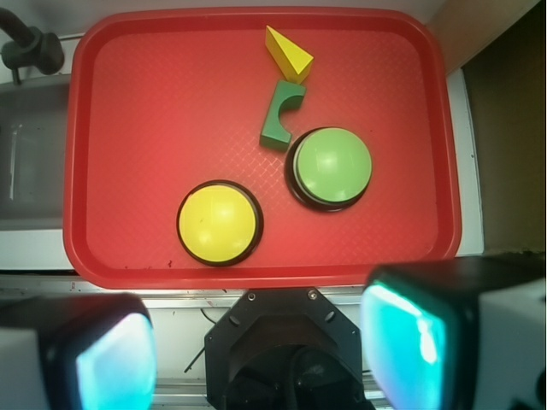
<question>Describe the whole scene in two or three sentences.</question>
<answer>A red tray with rounded corners sits on a light surface beside a grey sink-like basin with a dark faucet. On it are a yellow button, a green button, a yellow wedge-shaped block and a green block with a curved cutout. Two dark gripper fingers with glowing blue-white pads reach in from the bottom of the view.</answer>
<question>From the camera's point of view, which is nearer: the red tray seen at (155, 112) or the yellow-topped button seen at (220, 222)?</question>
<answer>yellow-topped button</answer>
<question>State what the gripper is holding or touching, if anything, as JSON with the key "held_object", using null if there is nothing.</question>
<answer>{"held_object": null}</answer>
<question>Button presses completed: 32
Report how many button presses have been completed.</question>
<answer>32 button presses have been completed.</answer>
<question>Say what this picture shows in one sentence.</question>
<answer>A red tray holding two round push buttons and two toy blocks is seen from above, with the gripper's fingers at the bottom of the view.</answer>
